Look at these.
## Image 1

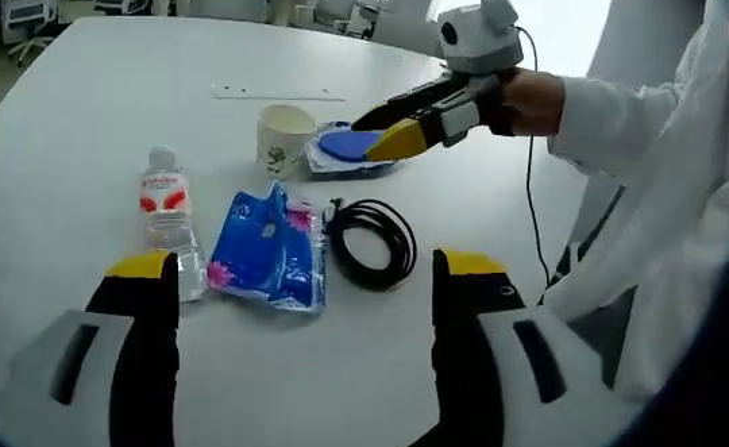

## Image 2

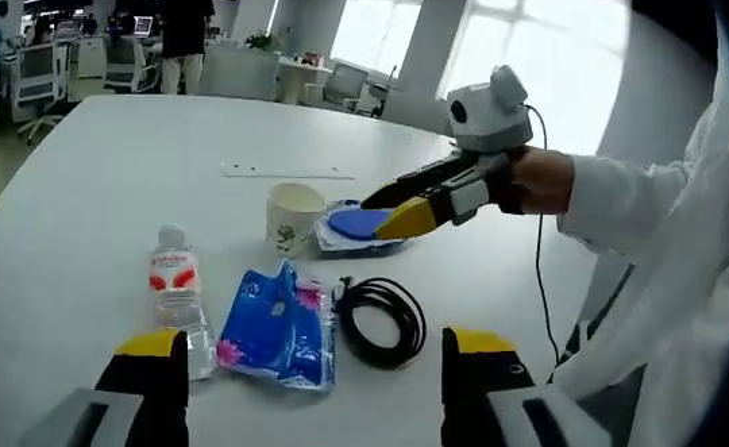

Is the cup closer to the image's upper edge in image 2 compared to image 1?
no
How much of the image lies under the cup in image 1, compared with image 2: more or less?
more
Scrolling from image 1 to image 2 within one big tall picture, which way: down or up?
up
